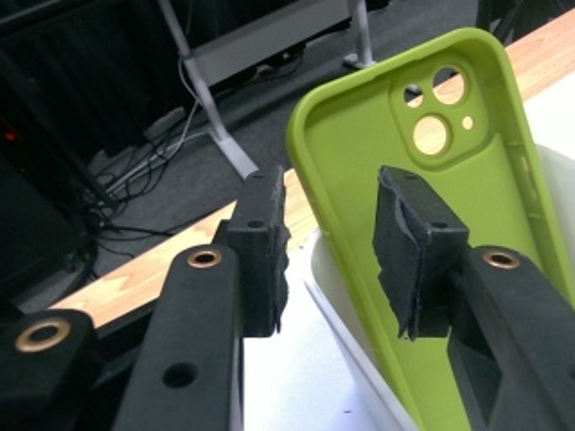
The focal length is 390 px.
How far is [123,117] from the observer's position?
1.768 meters

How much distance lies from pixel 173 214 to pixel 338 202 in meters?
1.392

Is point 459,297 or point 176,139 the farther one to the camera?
point 176,139

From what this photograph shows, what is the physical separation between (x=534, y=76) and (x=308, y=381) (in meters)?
0.345

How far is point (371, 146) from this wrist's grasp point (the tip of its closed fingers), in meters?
0.031

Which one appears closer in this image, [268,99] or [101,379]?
[101,379]

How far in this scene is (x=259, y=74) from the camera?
2049mm

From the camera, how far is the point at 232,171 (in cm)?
153.6

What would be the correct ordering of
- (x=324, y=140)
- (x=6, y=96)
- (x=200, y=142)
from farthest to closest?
1. (x=200, y=142)
2. (x=6, y=96)
3. (x=324, y=140)

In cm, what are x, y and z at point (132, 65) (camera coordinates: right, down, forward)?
(-66.2, -64.2, 169.3)

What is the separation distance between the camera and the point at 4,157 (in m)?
1.056

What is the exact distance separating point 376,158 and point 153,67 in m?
1.840

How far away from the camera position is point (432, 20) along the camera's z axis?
196.5 centimetres

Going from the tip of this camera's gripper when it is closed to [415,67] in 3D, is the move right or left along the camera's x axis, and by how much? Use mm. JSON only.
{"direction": "right", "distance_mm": 27}

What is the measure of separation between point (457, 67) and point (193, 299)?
11.5 cm

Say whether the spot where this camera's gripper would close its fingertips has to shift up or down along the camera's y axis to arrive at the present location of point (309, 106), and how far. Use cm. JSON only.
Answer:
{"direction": "up", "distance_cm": 3.4}

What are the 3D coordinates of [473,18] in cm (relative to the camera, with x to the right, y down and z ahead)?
(91.6, -97.0, 186.9)

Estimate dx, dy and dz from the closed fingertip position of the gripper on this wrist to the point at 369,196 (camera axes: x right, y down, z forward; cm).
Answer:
(1.2, -0.8, 1.7)

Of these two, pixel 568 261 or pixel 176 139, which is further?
pixel 176 139

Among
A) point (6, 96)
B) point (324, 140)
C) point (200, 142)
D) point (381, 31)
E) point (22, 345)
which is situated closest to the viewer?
point (22, 345)

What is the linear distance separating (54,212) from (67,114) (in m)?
0.618

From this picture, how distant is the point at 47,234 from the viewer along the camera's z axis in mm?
1207

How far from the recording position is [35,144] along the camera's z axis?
120.7cm

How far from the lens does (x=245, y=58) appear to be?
1595 mm

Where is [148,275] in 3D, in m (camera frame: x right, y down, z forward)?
(-0.105, 0.045, 0.299)

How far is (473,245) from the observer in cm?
13.6

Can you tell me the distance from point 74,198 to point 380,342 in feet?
5.048
